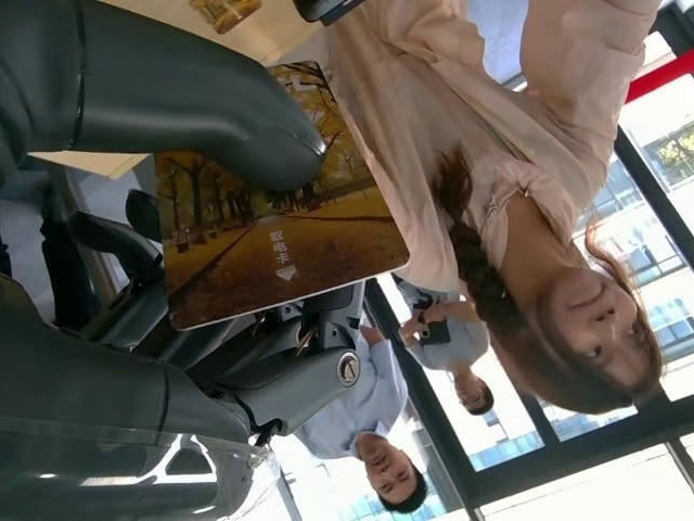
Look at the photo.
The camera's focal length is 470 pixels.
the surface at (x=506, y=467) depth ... 3135 mm
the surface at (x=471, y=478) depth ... 3186 mm
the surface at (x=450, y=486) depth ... 3160 mm
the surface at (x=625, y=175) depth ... 3186 mm
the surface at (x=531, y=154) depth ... 749 mm
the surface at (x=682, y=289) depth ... 2978 mm
